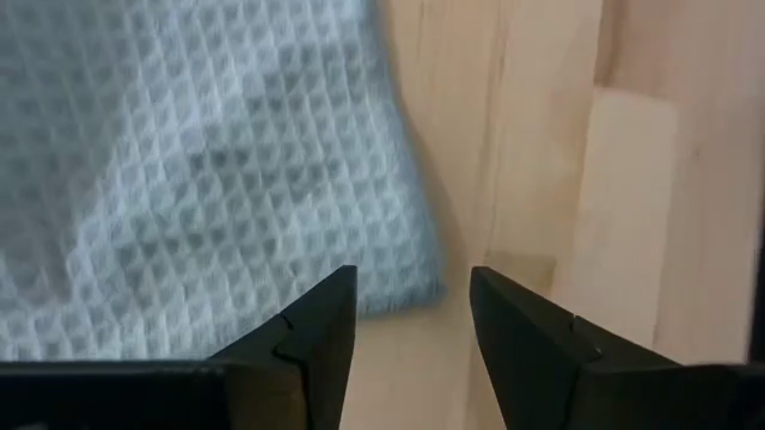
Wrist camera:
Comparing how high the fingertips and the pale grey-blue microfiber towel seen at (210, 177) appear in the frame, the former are lower.
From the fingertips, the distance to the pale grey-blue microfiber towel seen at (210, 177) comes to 7 cm.
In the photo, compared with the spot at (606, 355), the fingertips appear higher.
